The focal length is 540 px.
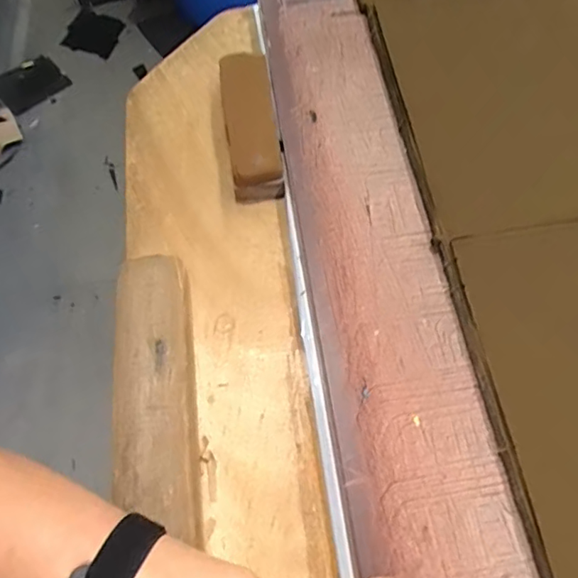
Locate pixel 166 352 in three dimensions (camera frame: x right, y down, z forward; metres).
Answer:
(-0.083, 0.043, 0.370)

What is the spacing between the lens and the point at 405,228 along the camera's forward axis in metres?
0.417

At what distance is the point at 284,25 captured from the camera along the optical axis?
51.8 centimetres

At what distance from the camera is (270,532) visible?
13.85 inches

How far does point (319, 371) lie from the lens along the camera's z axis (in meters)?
0.377

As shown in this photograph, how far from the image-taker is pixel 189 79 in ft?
1.761

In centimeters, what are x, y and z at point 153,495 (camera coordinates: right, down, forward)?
(-8.2, 12.5, 32.9)

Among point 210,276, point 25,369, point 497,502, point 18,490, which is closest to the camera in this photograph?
point 18,490

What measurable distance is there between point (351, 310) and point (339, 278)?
0.027 metres

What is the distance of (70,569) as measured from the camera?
0.250m

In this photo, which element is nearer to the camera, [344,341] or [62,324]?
[344,341]

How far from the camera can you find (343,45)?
0.512 m

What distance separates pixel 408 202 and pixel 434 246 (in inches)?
1.84

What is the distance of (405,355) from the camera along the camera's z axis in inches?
14.68

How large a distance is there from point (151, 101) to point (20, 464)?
14.00 inches

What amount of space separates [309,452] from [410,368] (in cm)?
9.0

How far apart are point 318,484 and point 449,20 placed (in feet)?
1.294

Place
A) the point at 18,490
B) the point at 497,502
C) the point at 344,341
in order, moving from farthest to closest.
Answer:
the point at 344,341 → the point at 497,502 → the point at 18,490

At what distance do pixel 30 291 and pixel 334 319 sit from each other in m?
1.364

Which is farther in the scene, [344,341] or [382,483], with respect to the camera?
[344,341]

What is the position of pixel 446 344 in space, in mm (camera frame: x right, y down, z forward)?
(108, 38, 375)

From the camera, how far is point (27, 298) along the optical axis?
59.70 inches
